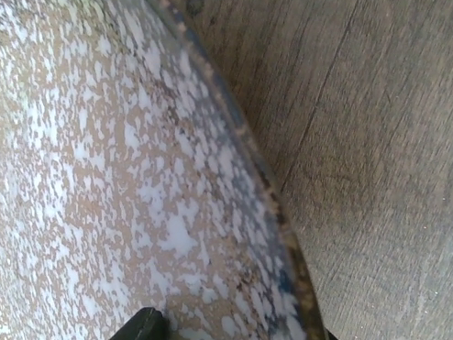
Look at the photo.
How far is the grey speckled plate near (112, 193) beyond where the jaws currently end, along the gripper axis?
Roughly 37 mm ahead of the tips.
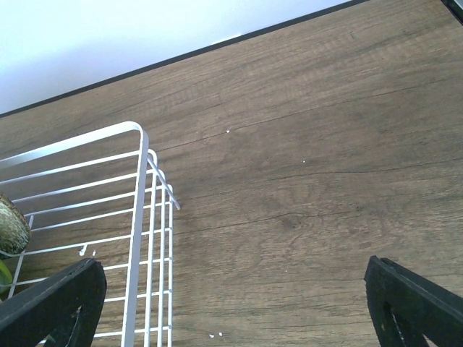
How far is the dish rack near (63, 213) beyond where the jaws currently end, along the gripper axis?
Roughly 238 mm ahead of the tips.
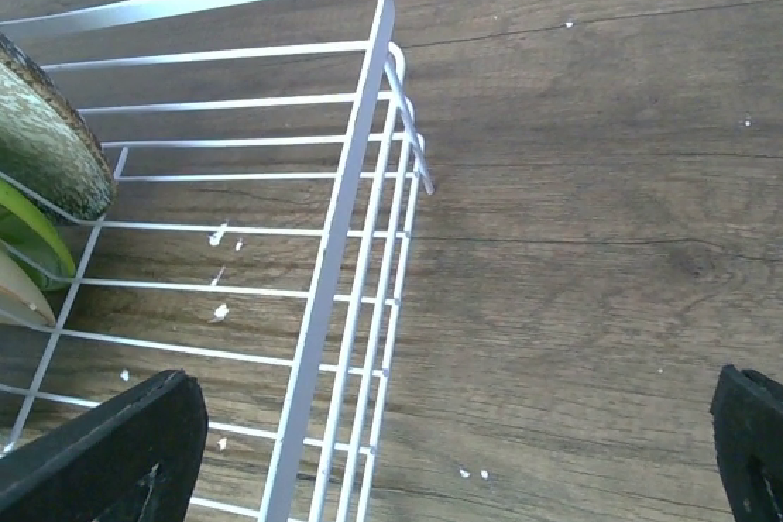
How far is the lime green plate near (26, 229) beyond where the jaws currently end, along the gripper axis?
Roughly 163 mm ahead of the tips.
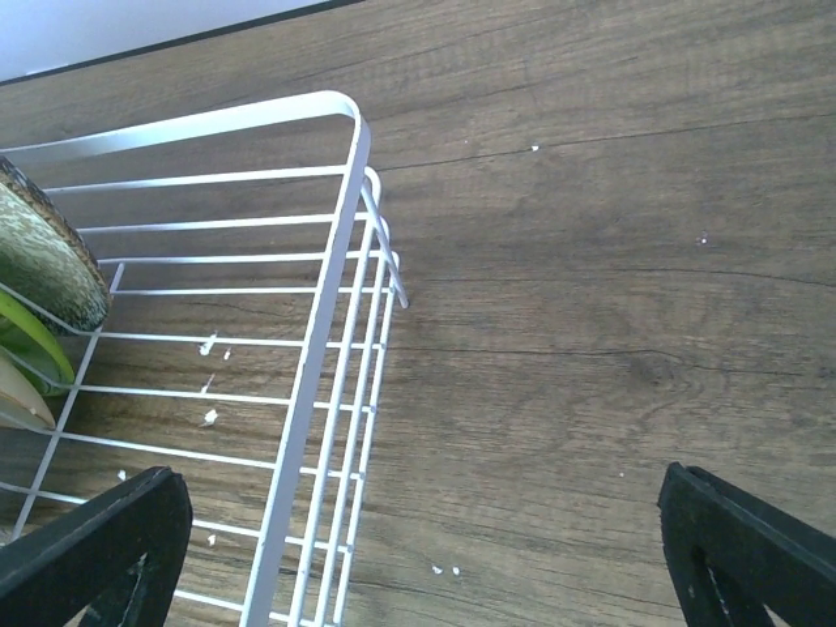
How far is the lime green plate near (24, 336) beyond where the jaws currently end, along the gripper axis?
Roughly 160 mm ahead of the tips.
